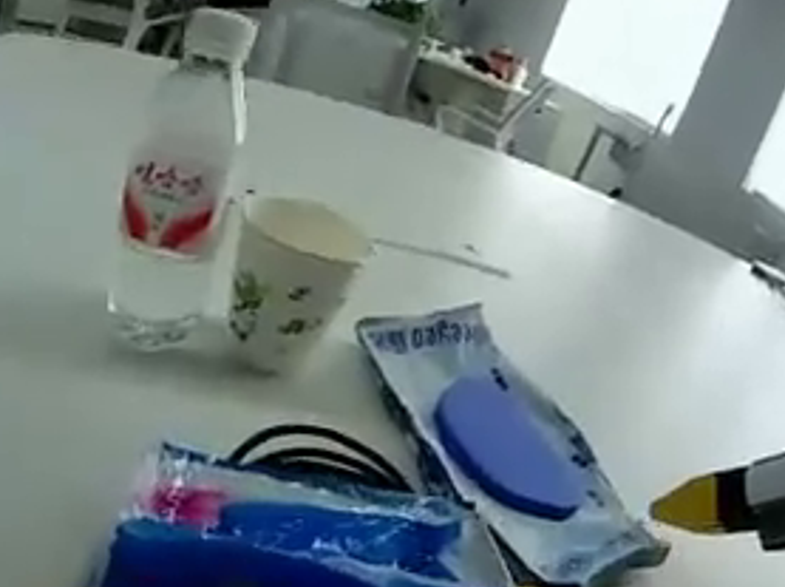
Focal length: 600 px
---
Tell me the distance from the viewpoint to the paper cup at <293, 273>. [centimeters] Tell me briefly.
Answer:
It's about 29.5 cm away.
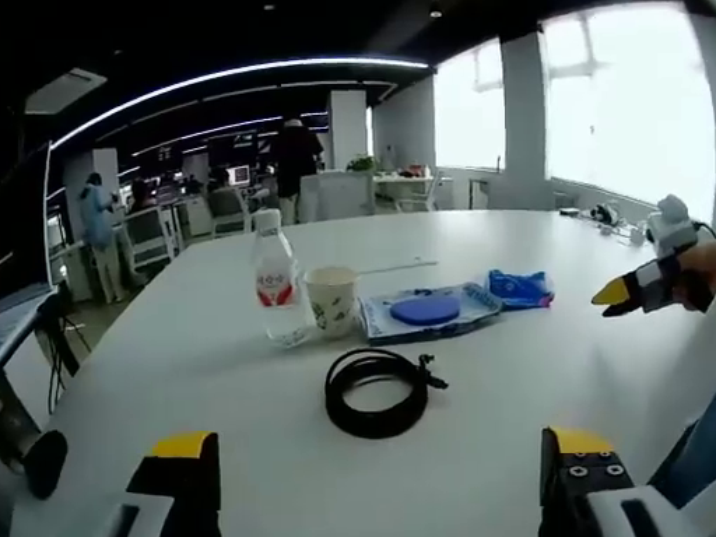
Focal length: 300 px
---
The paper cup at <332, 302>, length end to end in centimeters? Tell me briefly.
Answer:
It's 10.0 cm long.
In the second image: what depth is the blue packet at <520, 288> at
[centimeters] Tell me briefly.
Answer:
Approximately 47.9 cm.
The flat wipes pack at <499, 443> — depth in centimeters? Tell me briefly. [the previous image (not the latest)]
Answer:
Maybe 32.6 cm.
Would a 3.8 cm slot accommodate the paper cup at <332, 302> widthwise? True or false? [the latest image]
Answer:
False
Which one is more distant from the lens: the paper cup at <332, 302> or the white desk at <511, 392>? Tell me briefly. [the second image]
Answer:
The paper cup is further.
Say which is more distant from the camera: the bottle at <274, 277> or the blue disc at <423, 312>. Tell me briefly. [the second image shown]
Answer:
Farther: the blue disc
